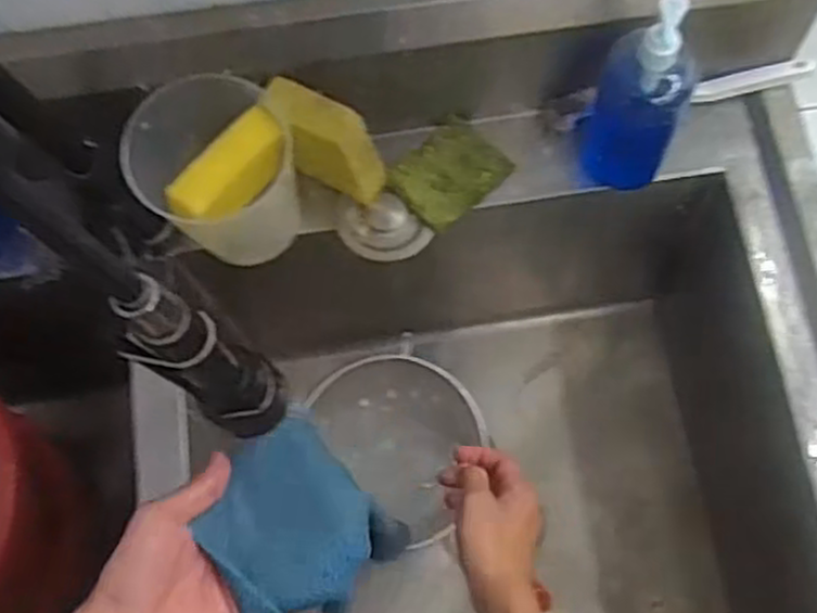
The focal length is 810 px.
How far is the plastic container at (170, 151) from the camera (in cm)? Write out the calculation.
Edges: (222, 72), (223, 261)
Actual size ≈ 15.1 cm
Size in pixels = sqrt((223 - 222)^2 + (261 - 72)^2) = 189 px
Depth = focal length * actual size / size in pixels = 810 * 15.1 / 189 = 64.7 cm
